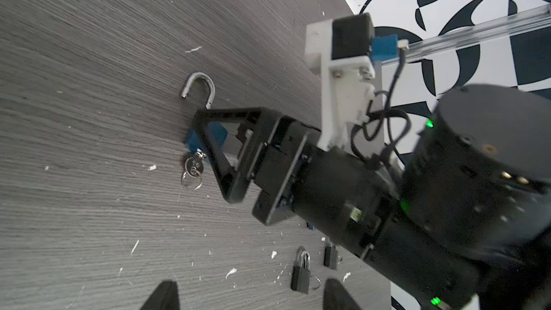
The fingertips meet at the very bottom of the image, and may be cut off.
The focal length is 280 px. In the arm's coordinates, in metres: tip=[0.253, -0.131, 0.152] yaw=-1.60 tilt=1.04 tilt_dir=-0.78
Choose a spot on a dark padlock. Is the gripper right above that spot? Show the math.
Dark padlock: pixel (301, 270)
Where the gripper would land: (79, 253)
Error right in the picture ~ 0.274 m
Error up in the picture ~ -0.051 m
Picture right, in the arm's axes = (cos(yaw), sin(yaw)) = (cos(-1.60), sin(-1.60)) = (-0.029, -1.000)
Picture up, in the arm's axes = (-sin(yaw), cos(yaw)) = (1.000, -0.029)
Move = error right * picture right + error up * picture up = 0.274 * (-0.029, -1.000) + (-0.051) * (1.000, -0.029) = (-0.059, -0.273) m
Goal = tip + move = (0.253, -0.131) + (-0.059, -0.273) = (0.194, -0.404) m
Length of the move = sqrt((-0.059)**2 + (-0.273)**2) = 0.279 m
Lined up (within 0.02 m)? 0.279 >= 0.02, so no
